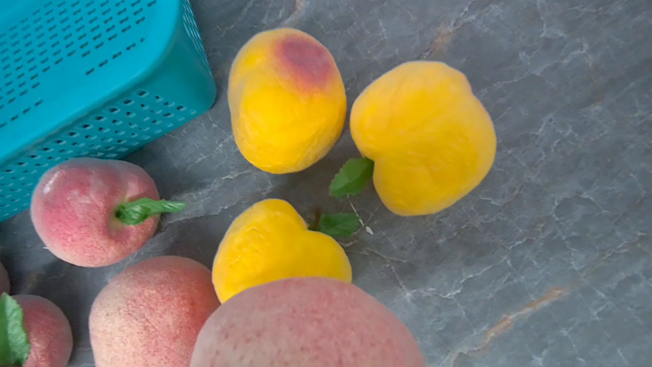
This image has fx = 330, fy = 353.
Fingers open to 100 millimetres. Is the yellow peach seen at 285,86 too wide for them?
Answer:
no
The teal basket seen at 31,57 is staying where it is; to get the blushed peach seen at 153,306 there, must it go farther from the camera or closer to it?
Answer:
farther
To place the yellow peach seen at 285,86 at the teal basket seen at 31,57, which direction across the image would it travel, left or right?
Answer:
left
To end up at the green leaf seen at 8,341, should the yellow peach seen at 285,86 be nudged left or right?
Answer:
left
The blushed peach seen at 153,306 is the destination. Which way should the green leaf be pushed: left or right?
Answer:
right
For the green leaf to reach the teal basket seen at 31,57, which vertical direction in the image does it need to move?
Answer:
up
